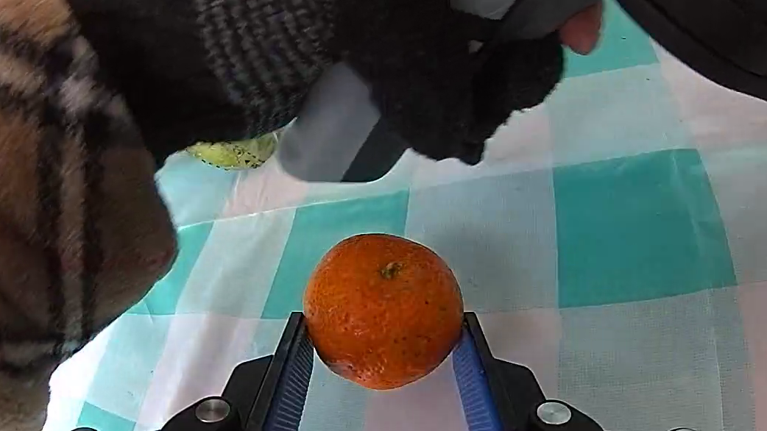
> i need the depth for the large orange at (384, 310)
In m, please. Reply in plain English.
From the viewpoint of this photo, the large orange at (384, 310) is 0.102 meters away.
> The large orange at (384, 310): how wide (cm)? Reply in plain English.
The width of the large orange at (384, 310) is 3.9 centimeters.
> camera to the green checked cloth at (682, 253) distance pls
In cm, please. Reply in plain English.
In this image, the depth of the green checked cloth at (682, 253) is roughly 11.4 centimeters.
